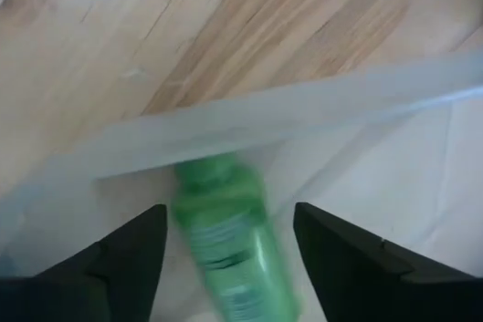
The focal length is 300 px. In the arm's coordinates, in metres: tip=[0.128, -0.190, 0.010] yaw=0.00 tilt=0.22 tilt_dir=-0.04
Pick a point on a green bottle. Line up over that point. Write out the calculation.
Green bottle: pixel (227, 233)
Spot straight below the gripper: (234, 211)
Gap right in the image ≈ -0.003 m
Gap up in the image ≈ -0.008 m
Image right, in the arm's axes = (cos(yaw), sin(yaw)) = (cos(0.00), sin(0.00)) = (1.000, 0.000)
Image up, in the arm's axes = (-sin(yaw), cos(yaw)) = (0.000, 1.000)
Move = gap right × image right + gap up × image up = -0.003 × (1.000, 0.000) + (-0.008) × (0.000, 1.000) = (-0.003, -0.008) m
Target = tip + move = (0.128, -0.190) + (-0.003, -0.008) = (0.125, -0.198) m
Distance to move = √((-0.003)² + (-0.008)²) = 0.009 m
Lined up to begin with (within 0.02 m)? 0.009 < 0.02, so yes
